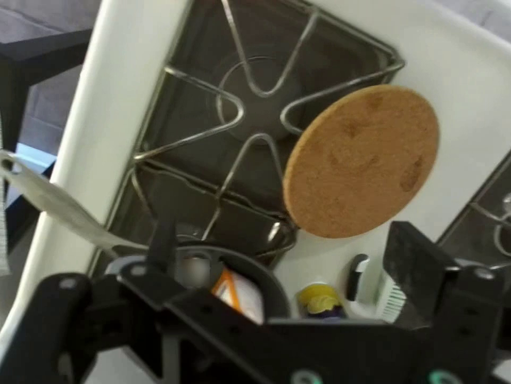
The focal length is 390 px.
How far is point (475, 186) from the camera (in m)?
0.462
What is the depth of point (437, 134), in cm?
41.3
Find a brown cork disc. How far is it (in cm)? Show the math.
Position in the image: (363, 155)
Endpoints: (297, 224), (423, 98)
Apparent size = sqrt((423 - 297)^2 + (224 - 98)^2) = 178 px
True size: about 17.7 cm
Depth = focal length * true size / apparent size = 390 * 17.7 / 178 = 38.8 cm
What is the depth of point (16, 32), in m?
1.181
